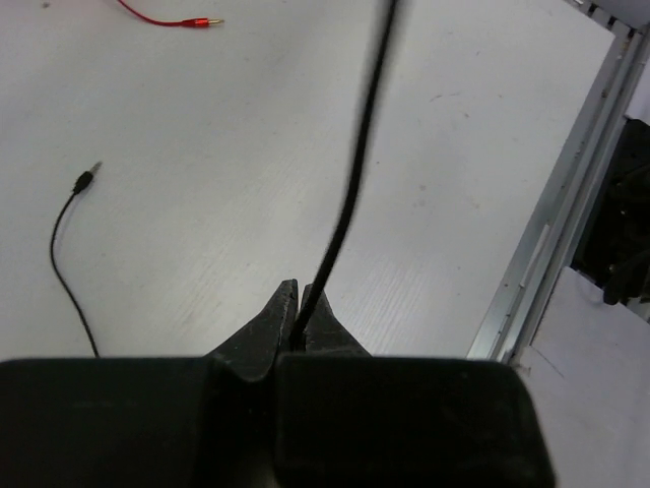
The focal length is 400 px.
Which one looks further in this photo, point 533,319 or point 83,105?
point 533,319

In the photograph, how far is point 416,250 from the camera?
0.355 meters

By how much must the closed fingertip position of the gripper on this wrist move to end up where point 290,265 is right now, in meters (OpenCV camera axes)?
(-0.016, -0.002, 0.182)

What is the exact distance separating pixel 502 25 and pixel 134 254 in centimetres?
45.8

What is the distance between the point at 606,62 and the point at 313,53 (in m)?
0.359

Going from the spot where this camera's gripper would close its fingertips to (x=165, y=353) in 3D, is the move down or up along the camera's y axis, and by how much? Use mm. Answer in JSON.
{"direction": "down", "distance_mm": 62}

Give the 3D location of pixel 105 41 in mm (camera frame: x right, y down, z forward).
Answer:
(-191, -185, 354)

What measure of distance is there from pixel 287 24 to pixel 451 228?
256 mm

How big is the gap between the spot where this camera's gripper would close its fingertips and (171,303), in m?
0.192

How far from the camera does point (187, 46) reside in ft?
1.206

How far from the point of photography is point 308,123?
0.369 m

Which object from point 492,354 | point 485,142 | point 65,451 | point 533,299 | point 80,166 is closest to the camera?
point 65,451

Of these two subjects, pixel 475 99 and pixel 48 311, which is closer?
pixel 48 311

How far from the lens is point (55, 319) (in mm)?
288

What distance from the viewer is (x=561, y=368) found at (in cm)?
34.9

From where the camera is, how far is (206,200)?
33.3 centimetres

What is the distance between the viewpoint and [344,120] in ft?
1.239

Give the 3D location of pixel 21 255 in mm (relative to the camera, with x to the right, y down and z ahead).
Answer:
(-221, 6, 295)

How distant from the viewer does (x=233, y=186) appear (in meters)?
0.340

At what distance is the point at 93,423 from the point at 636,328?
0.474m

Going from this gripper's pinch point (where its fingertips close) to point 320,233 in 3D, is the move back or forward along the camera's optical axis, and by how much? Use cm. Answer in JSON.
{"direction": "forward", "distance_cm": 19.4}

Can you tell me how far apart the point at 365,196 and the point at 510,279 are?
0.154 m

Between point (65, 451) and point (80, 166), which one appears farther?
point (80, 166)

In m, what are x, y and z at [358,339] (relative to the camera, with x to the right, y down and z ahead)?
(0.033, 0.074, 0.325)

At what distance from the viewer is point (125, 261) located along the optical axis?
1.011ft

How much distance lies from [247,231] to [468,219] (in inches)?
8.08

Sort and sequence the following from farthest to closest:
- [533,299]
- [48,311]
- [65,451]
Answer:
[533,299] > [48,311] > [65,451]
